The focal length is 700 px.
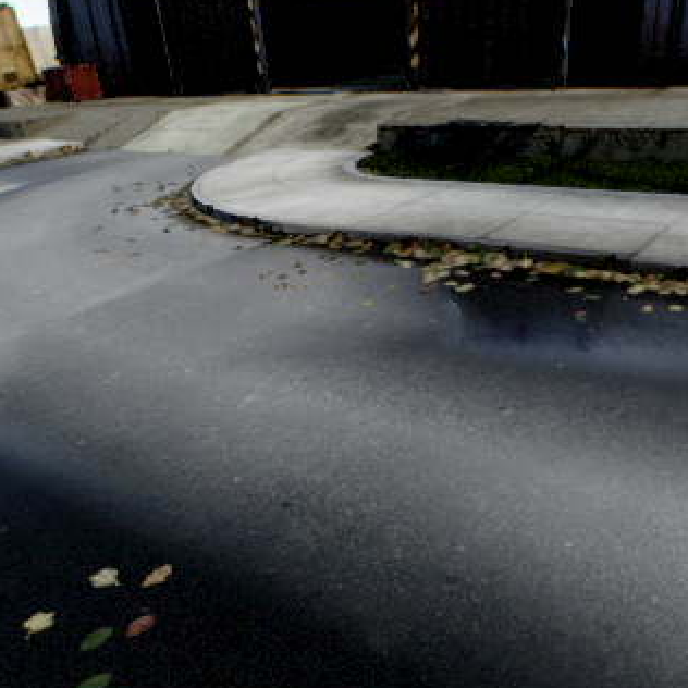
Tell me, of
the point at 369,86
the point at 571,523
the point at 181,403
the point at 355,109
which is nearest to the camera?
the point at 571,523

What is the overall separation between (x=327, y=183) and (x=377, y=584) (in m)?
9.89

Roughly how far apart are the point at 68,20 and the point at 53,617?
31.0 m

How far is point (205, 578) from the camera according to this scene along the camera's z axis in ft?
12.0

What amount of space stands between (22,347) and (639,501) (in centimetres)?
598

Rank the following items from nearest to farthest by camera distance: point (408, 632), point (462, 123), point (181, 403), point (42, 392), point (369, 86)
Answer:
1. point (408, 632)
2. point (181, 403)
3. point (42, 392)
4. point (462, 123)
5. point (369, 86)

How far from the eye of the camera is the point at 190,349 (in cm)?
672

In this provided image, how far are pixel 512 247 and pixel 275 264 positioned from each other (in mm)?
2932

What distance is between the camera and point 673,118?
1249 centimetres

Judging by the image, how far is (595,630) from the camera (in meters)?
3.02

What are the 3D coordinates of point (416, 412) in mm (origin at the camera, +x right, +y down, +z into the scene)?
(552, 539, 5146)

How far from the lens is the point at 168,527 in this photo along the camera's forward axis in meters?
4.11

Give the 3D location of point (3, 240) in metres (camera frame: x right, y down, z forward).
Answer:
(-5.34, -1.50, 11.69)

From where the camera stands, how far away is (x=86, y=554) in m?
3.96

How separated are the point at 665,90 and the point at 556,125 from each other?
5.24 metres

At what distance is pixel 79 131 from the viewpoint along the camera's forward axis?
22.7 meters

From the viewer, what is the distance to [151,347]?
270 inches

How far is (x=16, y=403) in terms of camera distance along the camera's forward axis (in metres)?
5.97

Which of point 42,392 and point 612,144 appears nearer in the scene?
point 42,392

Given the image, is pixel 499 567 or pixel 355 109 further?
pixel 355 109

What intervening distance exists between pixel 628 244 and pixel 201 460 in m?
5.43

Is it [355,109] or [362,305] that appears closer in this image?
[362,305]

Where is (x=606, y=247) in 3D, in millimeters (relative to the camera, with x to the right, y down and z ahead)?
(2902, -1005, 7810)
